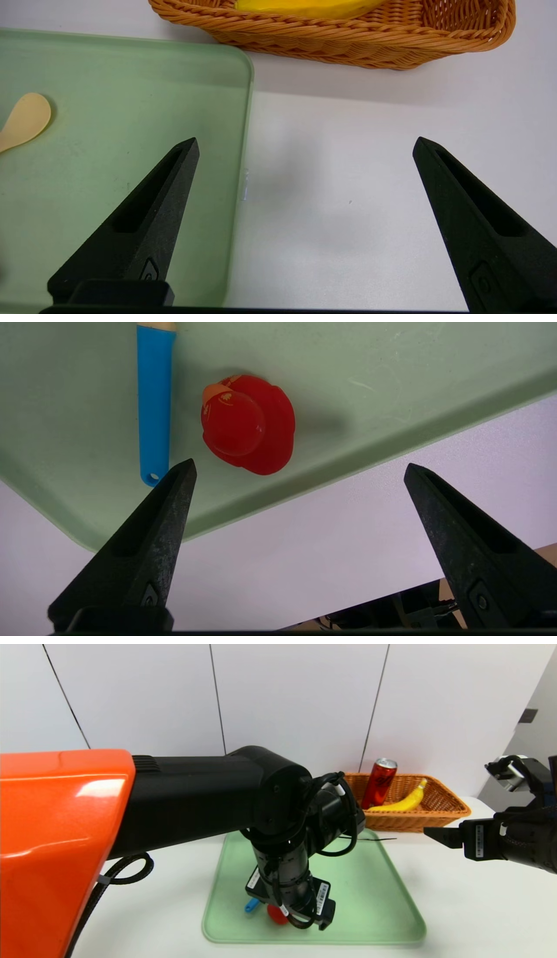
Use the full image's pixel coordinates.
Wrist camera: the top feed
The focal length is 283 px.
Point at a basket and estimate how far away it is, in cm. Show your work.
Pixel: (348, 39)
Endpoints: (210, 35), (511, 35)
Size in the image = 511 - 210 = 301 px
Actual size: about 25.5 cm
Depth = focal length * actual size / size in the image = 283 * 25.5 / 301 = 24.0 cm
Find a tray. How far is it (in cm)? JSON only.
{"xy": [109, 87], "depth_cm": 29.2}
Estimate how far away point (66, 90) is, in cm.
29.0
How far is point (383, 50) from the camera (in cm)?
25.1
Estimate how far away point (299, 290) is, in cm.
24.7
